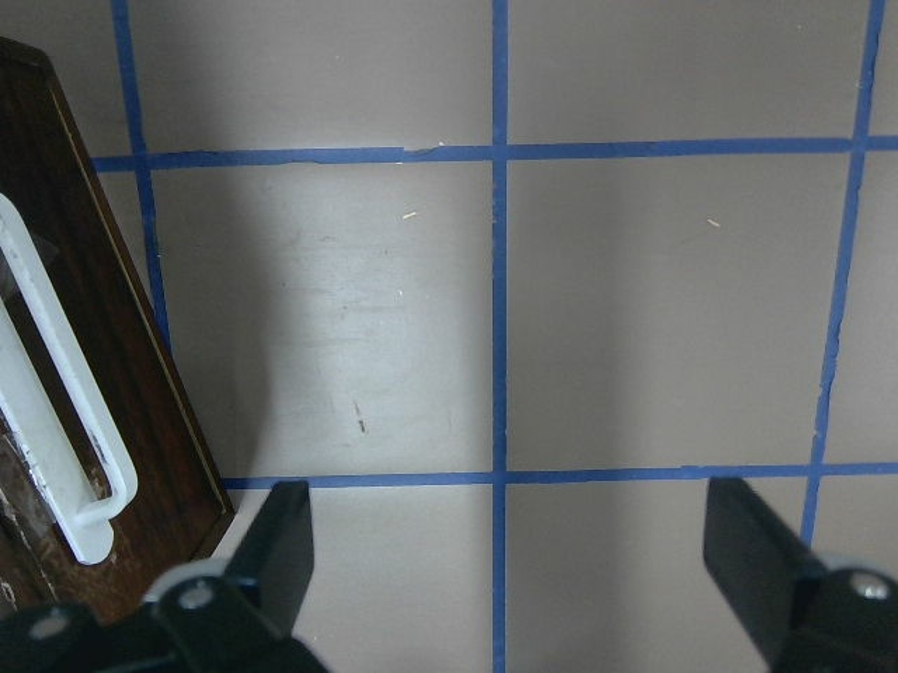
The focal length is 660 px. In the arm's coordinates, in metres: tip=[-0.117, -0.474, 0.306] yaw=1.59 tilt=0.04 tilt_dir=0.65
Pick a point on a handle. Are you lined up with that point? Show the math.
Handle: at (58, 473)
Where the gripper would land: (477, 288)
Offset right in the picture: about -0.205 m
Offset up in the picture: about -0.059 m
Picture right, in the arm's axes = (cos(yaw), sin(yaw)) = (cos(1.59), sin(1.59)) = (-0.019, 1.000)
Picture up, in the arm's axes = (-sin(yaw), cos(yaw)) = (-1.000, -0.019)
Move = offset right * picture right + offset up * picture up = -0.205 * (-0.019, 1.000) + (-0.059) * (-1.000, -0.019) = (0.063, -0.204) m
Target = tip + move = (-0.117, -0.474) + (0.063, -0.204) = (-0.054, -0.678) m
Length of the move = sqrt(0.063^2 + (-0.204)^2) = 0.214 m
Lined up (within 0.02 m)? 0.214 >= 0.02, so no
